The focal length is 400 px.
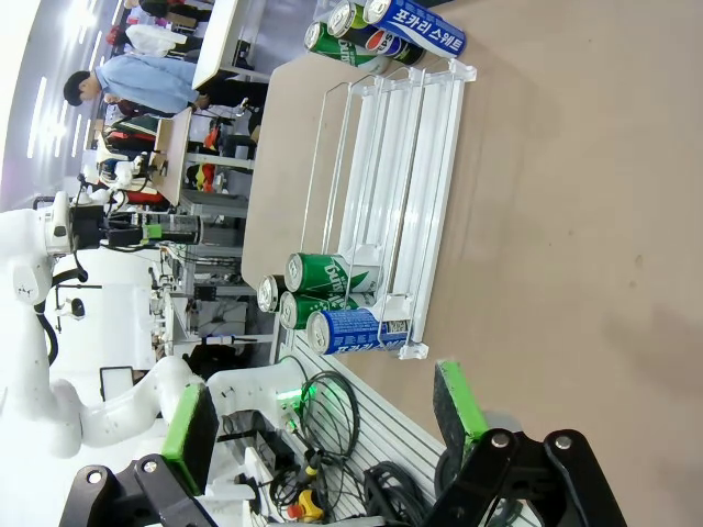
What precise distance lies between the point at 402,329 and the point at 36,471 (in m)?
2.40

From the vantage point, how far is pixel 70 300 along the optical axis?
2252 mm

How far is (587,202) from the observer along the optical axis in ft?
1.10

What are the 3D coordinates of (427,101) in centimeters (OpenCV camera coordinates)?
(10.4, -23.5, 50.8)

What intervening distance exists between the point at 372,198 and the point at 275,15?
13.243ft

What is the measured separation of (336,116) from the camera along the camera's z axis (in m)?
0.71

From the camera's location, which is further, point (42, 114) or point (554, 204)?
point (42, 114)

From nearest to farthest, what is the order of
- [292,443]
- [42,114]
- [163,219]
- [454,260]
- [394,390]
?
[454,260] → [394,390] → [163,219] → [292,443] → [42,114]

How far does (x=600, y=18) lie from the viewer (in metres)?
0.30

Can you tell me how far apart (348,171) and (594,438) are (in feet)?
1.79

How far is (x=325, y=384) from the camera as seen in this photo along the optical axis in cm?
98.1

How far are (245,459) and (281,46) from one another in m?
3.46

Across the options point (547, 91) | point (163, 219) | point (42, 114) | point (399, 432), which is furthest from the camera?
point (42, 114)

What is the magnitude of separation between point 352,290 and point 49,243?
1.710 ft

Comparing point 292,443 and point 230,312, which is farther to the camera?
point 230,312

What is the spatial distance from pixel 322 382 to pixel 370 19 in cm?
83.1

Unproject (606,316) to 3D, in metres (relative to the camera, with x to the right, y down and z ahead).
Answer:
(0.238, 0.041, 0.319)

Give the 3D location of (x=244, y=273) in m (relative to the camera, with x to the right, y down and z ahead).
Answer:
(-0.297, 0.004, 1.081)

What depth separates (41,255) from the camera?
1.798 ft

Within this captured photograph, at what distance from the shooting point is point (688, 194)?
25.0 centimetres

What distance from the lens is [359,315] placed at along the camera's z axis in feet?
1.57

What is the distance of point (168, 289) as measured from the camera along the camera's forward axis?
2.64 metres

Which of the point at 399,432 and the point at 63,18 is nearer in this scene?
the point at 399,432
